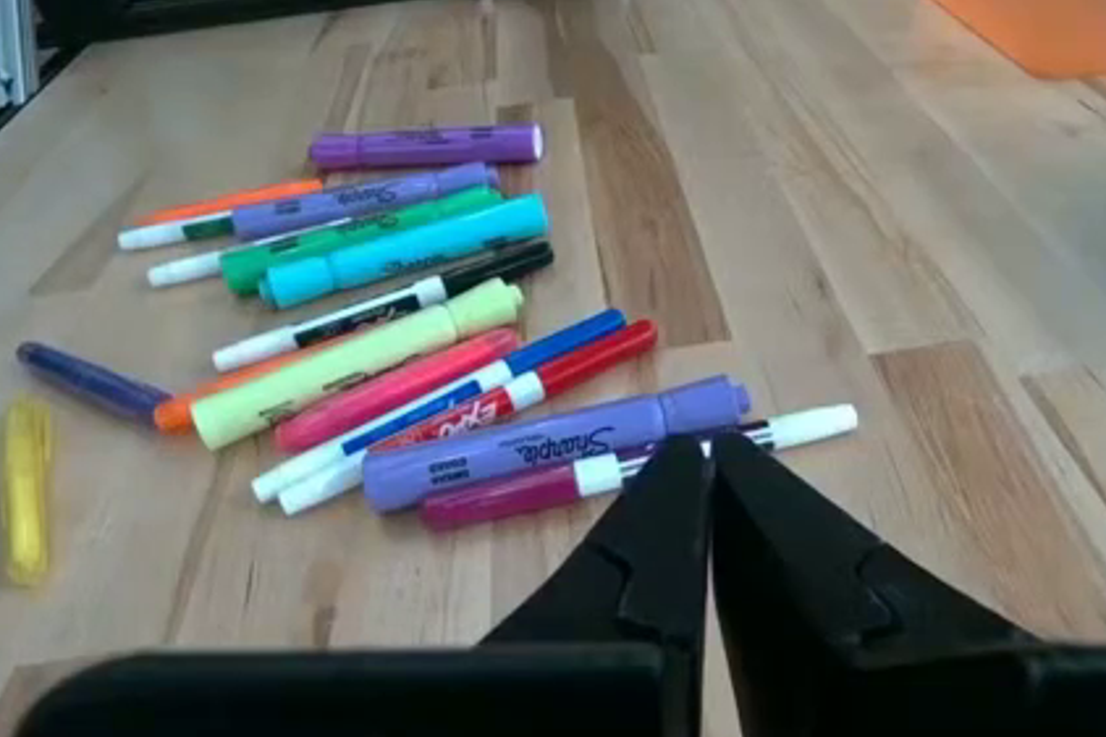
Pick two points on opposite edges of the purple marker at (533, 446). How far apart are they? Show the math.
Physical size ≈ 12.3 cm
Edge pixels: (364, 485), (747, 399)
Size in the image = √((747 - 364)² + (485 - 399)²) = 393 px
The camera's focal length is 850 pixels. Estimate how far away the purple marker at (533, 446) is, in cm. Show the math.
Distance from the camera = focal length × physical size / size in the image = 850 × 12.3 / 393 = 26.6 cm
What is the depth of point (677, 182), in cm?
41.1
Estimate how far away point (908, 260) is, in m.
0.345
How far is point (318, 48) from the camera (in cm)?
60.3
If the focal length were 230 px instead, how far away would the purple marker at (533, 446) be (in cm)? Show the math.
Distance from the camera = focal length × physical size / size in the image = 230 × 12.3 / 393 = 7.2 cm
